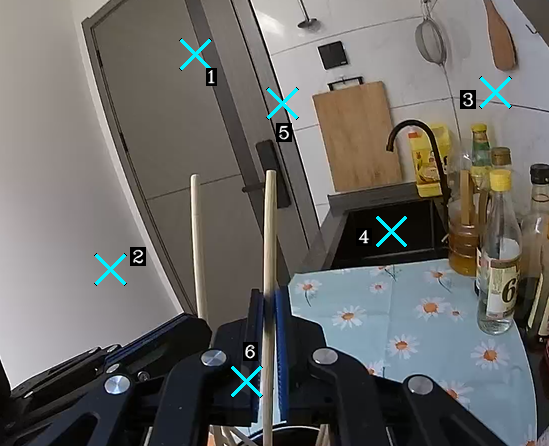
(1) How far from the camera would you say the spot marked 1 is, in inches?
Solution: about 43.8 inches
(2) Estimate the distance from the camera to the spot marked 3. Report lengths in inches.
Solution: about 18.2 inches
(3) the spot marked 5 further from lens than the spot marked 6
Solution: yes
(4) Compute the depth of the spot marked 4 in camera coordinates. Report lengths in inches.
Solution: about 40.6 inches
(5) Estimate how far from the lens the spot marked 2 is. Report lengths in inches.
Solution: about 54.2 inches
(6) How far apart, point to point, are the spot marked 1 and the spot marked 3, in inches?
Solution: about 43.3 inches
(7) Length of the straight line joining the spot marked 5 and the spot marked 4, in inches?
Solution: about 23.9 inches
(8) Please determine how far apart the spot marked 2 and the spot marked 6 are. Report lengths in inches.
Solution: about 60.9 inches
